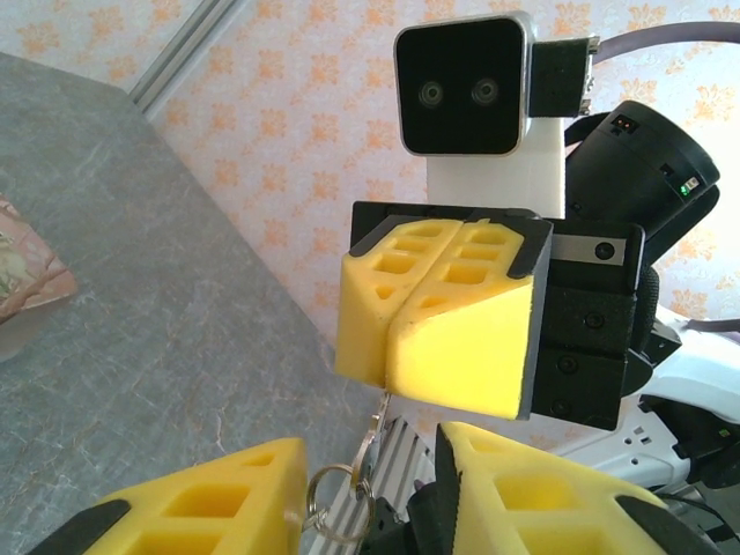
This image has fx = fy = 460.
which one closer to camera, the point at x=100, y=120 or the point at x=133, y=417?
the point at x=133, y=417
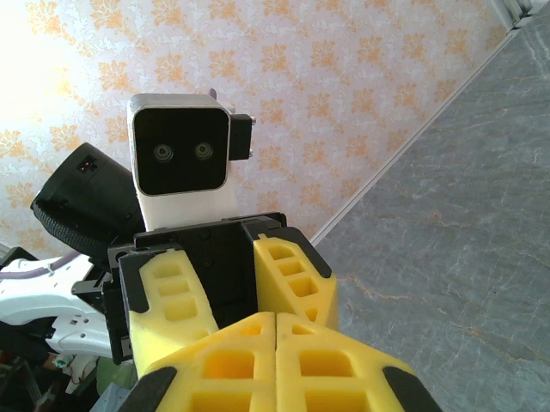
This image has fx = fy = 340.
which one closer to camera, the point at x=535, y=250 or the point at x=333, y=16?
the point at x=535, y=250
